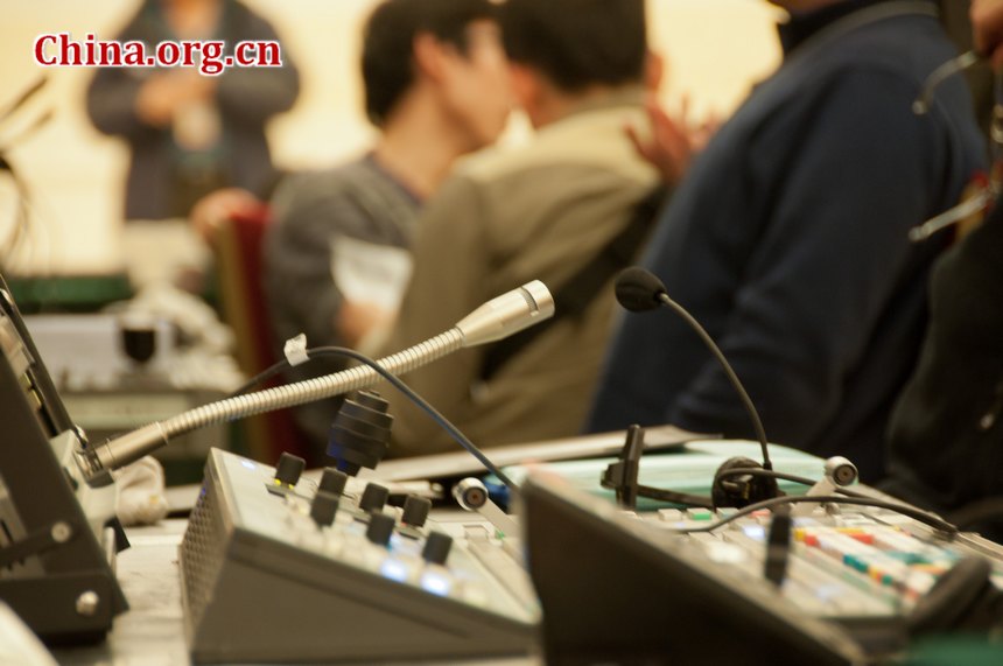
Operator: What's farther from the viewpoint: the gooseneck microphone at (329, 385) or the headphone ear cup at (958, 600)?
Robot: The gooseneck microphone.
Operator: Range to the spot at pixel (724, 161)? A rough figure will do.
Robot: Approximately 208 cm.
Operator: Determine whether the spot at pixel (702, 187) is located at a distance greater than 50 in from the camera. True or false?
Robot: True.
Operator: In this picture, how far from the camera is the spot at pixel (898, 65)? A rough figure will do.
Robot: Approximately 202 cm.
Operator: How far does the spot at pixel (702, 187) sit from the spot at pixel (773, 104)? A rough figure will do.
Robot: Approximately 11 cm.
